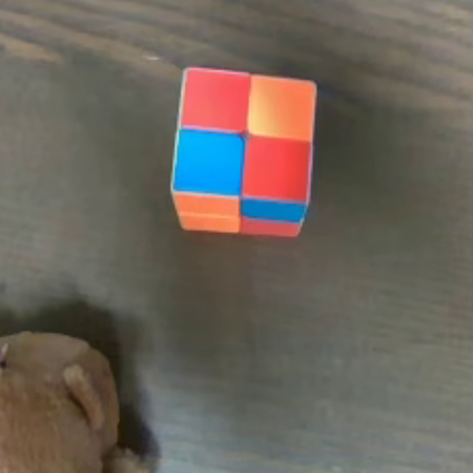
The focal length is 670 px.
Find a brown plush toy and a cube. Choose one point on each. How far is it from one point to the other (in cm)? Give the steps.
Brown plush toy: pixel (7, 412), depth ≈ 19.3 cm
Cube: pixel (239, 179), depth ≈ 24.0 cm
Gap across the image ≈ 9.7 cm
Depth gap = 24.0 − 19.3 = 4.7 cm
Total distance = √(gap across the image² + depth gap²) = √(9.7² + 4.7²) = 10.8 cm
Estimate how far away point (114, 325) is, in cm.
27.3
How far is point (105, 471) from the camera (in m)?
0.232
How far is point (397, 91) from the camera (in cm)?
31.1
